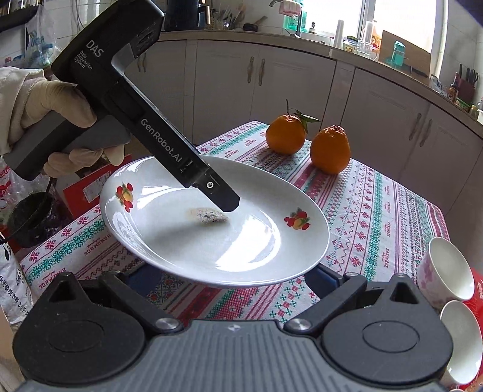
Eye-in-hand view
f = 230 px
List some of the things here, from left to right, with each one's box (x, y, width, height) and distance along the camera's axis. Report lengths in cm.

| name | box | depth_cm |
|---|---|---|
| red cardboard box | [63, 155, 69, 64] | 67.1 |
| orange fruit | [266, 114, 40, 41] | 40.7 |
| orange fruit | [310, 125, 41, 50] | 37.3 |
| glass jar | [342, 36, 16, 18] | 93.6 |

